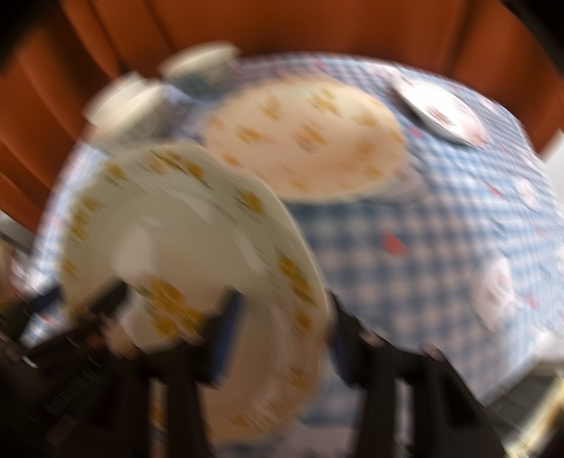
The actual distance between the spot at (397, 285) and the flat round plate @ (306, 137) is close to 171 millimeters.
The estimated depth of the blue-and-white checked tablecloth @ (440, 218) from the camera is 175 millimeters.
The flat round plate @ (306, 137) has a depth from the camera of 213 millimeters.
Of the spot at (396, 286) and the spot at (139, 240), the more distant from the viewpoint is the spot at (396, 286).
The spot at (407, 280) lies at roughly 157 millimeters from the camera.
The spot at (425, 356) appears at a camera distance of 61 millimeters.
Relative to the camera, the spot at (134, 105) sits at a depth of 212 millimeters.
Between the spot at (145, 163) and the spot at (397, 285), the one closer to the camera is the spot at (145, 163).
